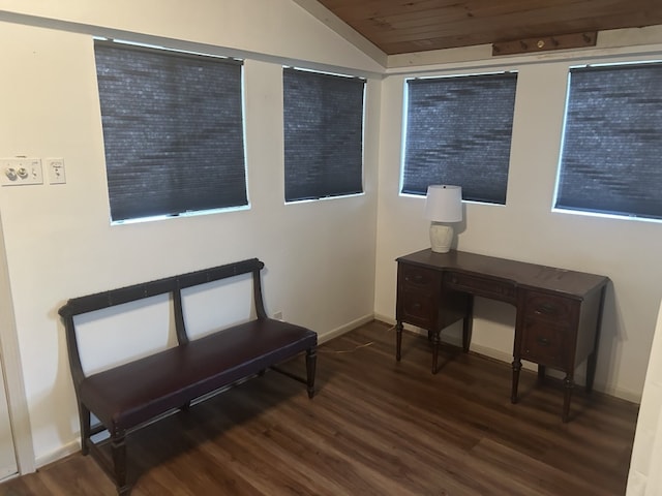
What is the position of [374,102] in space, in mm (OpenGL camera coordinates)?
(346, 1145, -3738)

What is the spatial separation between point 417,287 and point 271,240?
103 centimetres

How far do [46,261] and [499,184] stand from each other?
2749 millimetres

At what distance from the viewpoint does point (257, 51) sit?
8.95 feet

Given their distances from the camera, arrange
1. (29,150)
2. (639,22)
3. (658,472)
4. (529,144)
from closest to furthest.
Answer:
1. (658,472)
2. (29,150)
3. (639,22)
4. (529,144)

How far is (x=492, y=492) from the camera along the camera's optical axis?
2.14 metres

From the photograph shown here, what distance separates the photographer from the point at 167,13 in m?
2.31

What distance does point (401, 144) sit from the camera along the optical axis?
146 inches

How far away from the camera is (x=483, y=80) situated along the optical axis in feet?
10.6

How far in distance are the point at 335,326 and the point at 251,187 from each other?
1400mm

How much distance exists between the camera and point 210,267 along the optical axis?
111 inches

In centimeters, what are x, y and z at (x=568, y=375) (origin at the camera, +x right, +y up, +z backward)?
(131, -71, -262)

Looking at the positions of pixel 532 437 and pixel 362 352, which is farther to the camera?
pixel 362 352

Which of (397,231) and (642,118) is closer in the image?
(642,118)

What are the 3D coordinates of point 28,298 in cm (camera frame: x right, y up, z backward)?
(-136, -23, -213)

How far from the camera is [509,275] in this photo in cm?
289

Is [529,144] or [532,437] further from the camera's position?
[529,144]

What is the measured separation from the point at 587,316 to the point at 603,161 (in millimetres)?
932

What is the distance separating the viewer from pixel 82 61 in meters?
2.14

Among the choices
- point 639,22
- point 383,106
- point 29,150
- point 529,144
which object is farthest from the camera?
point 383,106

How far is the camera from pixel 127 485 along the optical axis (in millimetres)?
2150

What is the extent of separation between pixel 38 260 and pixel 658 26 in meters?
3.26

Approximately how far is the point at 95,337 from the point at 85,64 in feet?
4.27
